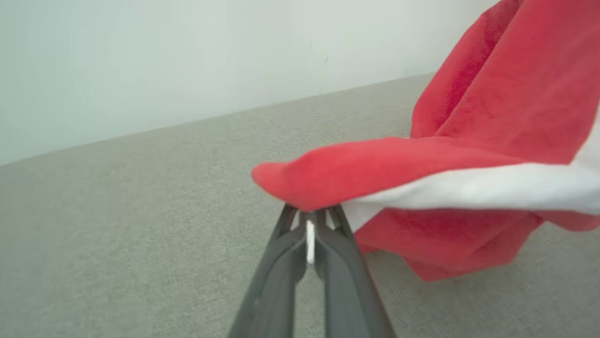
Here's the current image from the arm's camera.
what is the distance from camera to the point at (79, 108) minus the distance to the point at (221, 329)
Answer:
28.7 cm.
Camera-to-point at (83, 194) range?
Answer:
28.0 cm.
Which object, the point at (151, 35) or the point at (206, 124), has more distance to the camera?
Answer:
The point at (151, 35).
How much larger is the depth of the point at (380, 65) than that of the point at (301, 13)?
Answer:
11.2 cm.
Next, the distance between the point at (151, 35) and the point at (83, 194).
Answer:
28.9 cm.
